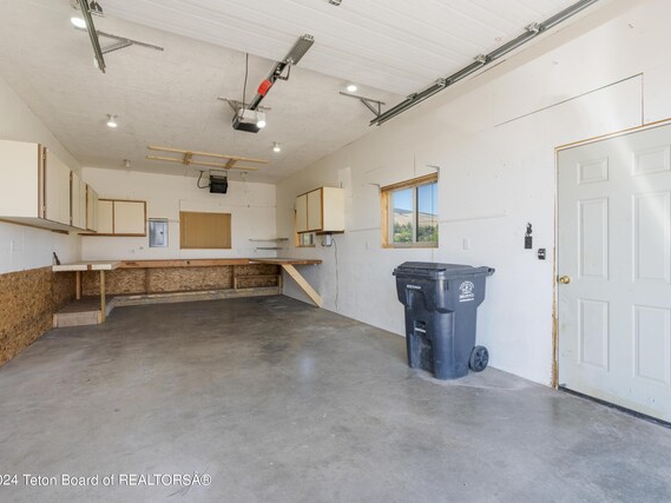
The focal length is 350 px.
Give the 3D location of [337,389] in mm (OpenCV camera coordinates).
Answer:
(26, 1181, 2998)

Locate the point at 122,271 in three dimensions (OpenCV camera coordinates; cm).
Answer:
(-484, 46, 823)

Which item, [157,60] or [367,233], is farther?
[367,233]

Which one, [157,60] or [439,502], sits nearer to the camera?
[439,502]

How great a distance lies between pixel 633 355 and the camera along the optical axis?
93.4 inches

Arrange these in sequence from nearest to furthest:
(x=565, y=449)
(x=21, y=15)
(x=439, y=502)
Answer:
(x=439, y=502)
(x=565, y=449)
(x=21, y=15)

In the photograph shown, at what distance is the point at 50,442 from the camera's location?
226 centimetres

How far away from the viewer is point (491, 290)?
343cm

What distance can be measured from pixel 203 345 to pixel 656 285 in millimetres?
4481

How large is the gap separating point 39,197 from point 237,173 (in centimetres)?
512

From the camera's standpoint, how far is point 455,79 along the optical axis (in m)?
3.31

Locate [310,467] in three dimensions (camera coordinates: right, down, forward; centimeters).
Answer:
(-13, 118, 193)

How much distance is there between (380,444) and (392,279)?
2.92 metres

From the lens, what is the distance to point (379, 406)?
2.64m

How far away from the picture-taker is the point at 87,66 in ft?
11.7

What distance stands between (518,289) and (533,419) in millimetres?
1190

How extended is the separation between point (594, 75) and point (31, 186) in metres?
5.03

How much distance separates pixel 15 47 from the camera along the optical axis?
3.26 metres

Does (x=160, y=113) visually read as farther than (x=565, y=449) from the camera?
Yes

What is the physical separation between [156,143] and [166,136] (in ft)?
1.73

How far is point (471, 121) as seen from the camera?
361 cm

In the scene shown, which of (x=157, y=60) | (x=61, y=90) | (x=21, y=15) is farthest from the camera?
(x=61, y=90)

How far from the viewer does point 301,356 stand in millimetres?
3936
